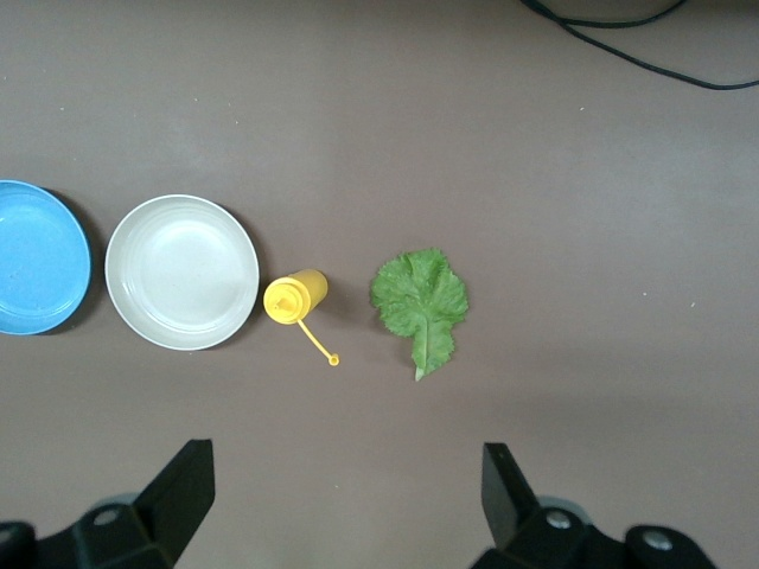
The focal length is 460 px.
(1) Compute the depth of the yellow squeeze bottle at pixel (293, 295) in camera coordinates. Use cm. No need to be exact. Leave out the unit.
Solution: 45
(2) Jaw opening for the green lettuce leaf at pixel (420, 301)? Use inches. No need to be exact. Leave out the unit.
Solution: 4
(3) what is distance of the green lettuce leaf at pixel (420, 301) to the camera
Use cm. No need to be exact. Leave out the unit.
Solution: 58
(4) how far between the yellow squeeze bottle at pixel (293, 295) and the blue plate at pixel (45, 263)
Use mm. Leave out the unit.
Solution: 387
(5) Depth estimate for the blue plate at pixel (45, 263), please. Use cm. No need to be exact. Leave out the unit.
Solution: 60
